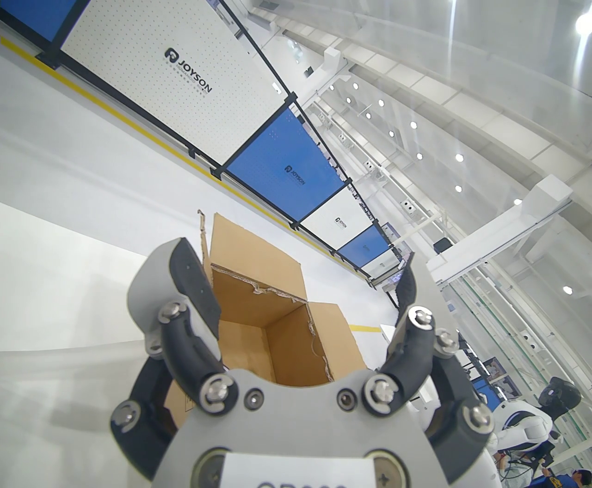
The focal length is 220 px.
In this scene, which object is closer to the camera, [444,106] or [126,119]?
[126,119]

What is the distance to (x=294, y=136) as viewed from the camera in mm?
2425

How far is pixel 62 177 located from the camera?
1020 millimetres

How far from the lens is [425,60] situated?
22.281 ft

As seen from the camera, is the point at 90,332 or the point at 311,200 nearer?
the point at 90,332

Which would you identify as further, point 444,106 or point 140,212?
point 444,106

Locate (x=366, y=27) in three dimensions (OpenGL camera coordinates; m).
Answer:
(2.422, 8.143, -7.759)

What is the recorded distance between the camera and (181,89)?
1.746 m

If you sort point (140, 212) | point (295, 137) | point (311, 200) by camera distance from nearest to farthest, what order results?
point (140, 212)
point (295, 137)
point (311, 200)

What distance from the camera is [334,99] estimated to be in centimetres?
905.4

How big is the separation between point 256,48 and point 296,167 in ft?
4.097

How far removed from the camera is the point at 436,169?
812.8cm

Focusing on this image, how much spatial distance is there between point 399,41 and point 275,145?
831.0 centimetres

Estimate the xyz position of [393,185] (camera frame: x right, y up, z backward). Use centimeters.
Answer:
(346.3, 221.8, -827.6)

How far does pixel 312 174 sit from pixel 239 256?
2.650 metres

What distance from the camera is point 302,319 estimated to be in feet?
1.867

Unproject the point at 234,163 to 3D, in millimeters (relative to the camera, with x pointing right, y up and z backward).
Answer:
(-741, 901, -2441)

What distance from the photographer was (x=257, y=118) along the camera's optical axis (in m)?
2.142

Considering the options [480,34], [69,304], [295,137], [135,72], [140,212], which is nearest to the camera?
[69,304]

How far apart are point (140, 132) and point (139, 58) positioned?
522 mm

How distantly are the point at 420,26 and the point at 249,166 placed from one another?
26.448ft

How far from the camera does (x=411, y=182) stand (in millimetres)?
8439

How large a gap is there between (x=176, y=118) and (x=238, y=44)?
31.69 inches
